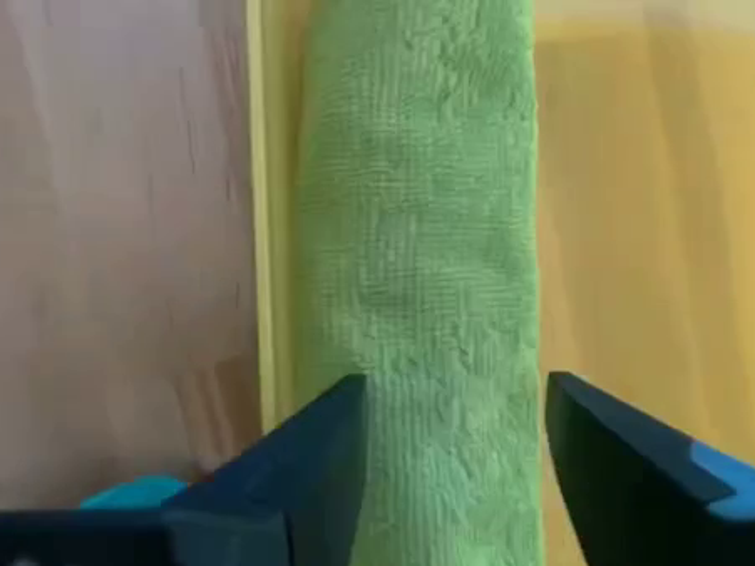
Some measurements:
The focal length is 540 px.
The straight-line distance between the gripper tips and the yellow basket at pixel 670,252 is 11 cm.
